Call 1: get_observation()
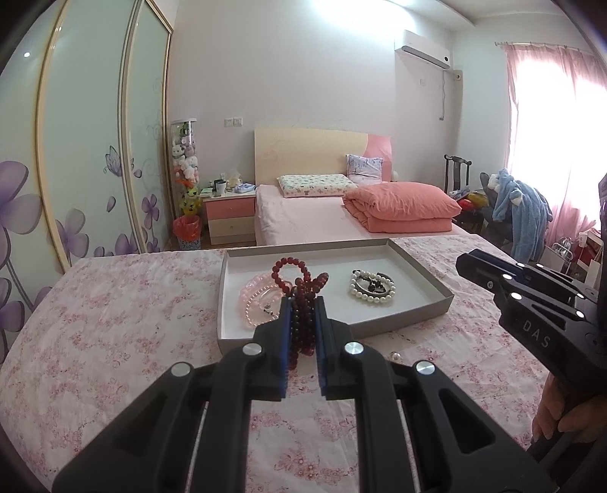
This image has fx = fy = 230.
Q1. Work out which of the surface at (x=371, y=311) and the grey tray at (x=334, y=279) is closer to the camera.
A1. The surface at (x=371, y=311).

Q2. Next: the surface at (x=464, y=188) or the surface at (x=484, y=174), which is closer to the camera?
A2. The surface at (x=484, y=174).

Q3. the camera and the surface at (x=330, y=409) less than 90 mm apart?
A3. Nope.

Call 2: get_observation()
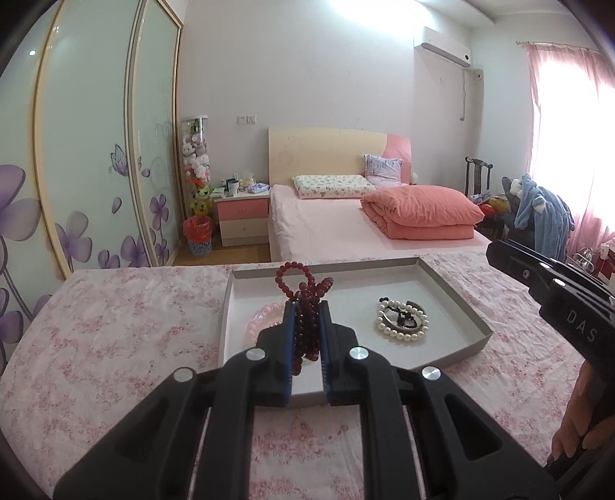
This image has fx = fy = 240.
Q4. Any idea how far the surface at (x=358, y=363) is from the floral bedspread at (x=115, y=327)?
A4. About 360 mm.

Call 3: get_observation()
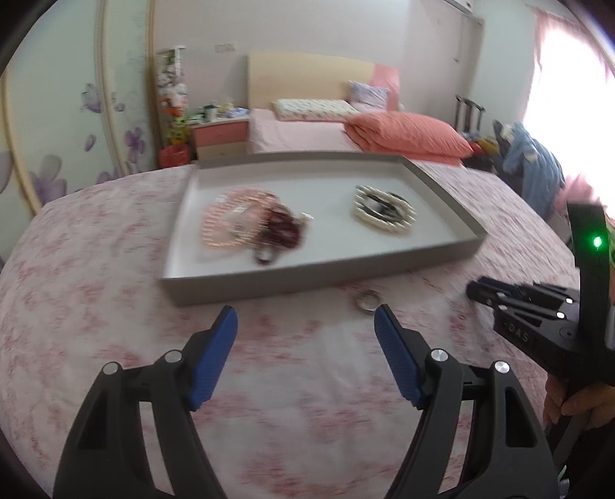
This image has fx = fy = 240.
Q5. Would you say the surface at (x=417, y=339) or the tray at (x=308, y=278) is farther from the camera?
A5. The tray at (x=308, y=278).

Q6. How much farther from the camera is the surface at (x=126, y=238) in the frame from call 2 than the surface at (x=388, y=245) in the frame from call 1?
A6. 636 mm.

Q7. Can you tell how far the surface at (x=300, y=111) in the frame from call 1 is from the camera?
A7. About 2056 mm.

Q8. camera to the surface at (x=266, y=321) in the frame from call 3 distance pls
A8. About 168 mm.

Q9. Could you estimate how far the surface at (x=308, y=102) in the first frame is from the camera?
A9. About 2031 mm.

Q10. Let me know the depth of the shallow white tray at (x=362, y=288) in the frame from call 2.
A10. About 368 mm.

